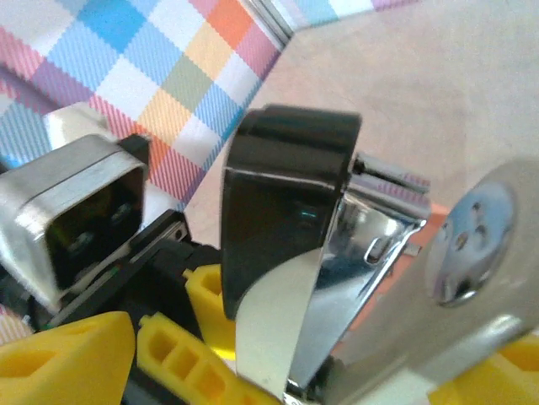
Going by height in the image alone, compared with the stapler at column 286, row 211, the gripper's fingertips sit lower.
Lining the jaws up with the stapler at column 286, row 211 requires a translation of 0.003 metres to the right and 0.041 metres up.
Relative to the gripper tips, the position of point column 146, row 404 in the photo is lower.
